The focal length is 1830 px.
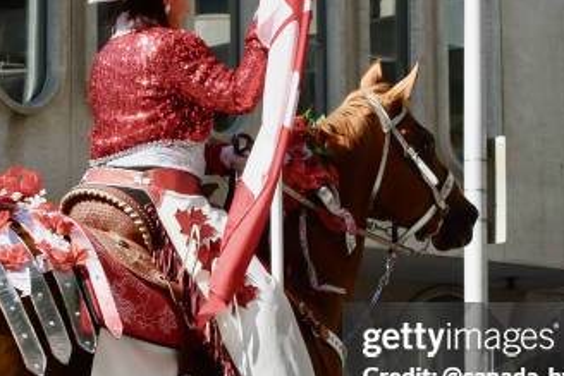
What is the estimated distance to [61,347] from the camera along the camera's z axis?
271 inches

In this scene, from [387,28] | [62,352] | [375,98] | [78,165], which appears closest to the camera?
[62,352]

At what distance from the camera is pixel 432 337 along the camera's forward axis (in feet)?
69.6

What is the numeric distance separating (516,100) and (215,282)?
81.7 ft

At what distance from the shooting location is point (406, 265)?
100.0 ft

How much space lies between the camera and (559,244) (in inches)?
1266

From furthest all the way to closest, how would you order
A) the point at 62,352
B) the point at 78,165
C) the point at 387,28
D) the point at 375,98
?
the point at 387,28 → the point at 78,165 → the point at 375,98 → the point at 62,352

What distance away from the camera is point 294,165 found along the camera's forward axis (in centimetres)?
842

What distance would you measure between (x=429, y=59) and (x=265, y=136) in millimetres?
22774

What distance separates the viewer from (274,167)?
7.41 meters

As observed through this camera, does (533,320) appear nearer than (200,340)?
No

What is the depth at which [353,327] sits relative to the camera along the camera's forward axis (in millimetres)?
20703

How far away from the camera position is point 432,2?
100.0 ft

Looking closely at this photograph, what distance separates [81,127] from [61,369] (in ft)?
59.1

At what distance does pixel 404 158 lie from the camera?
29.7 ft

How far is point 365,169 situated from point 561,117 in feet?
79.0

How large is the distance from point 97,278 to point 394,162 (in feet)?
7.80

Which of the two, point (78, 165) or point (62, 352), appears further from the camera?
point (78, 165)

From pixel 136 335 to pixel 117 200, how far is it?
699 mm

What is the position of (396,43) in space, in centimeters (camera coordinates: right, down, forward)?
(187, -236, 3001)

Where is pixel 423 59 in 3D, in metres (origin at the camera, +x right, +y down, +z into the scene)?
(2.31, -2.10, 29.90)

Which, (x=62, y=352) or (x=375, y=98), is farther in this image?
(x=375, y=98)

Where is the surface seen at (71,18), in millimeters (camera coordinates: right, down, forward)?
(-2845, -2299, 24709)
